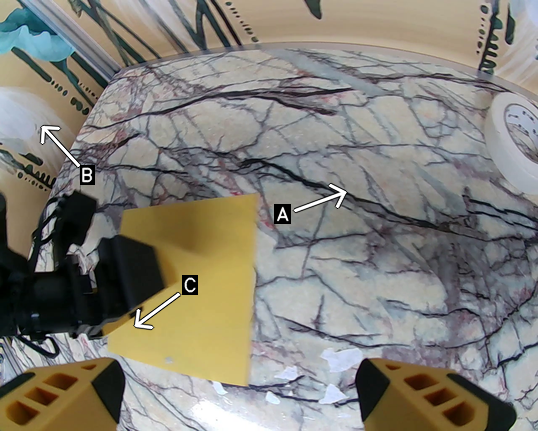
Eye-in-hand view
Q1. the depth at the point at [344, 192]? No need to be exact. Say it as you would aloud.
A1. Ten inches.

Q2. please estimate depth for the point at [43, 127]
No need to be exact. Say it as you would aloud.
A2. Nineteen inches.

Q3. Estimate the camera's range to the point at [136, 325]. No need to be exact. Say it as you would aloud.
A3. Twelve inches.

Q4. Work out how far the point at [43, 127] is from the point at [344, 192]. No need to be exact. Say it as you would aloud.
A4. Twenty-four inches.

